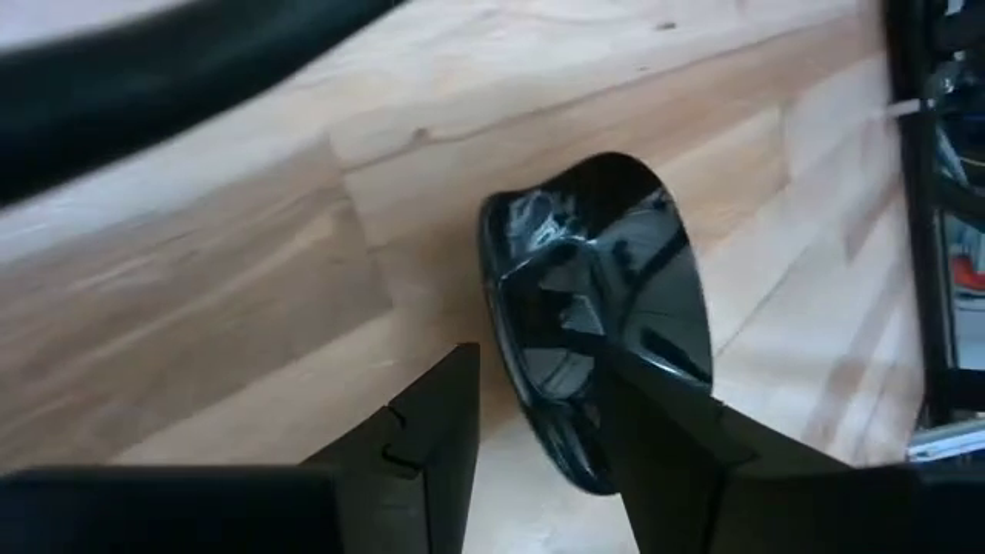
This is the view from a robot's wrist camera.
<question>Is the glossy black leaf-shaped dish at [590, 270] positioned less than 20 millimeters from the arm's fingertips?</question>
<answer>no</answer>
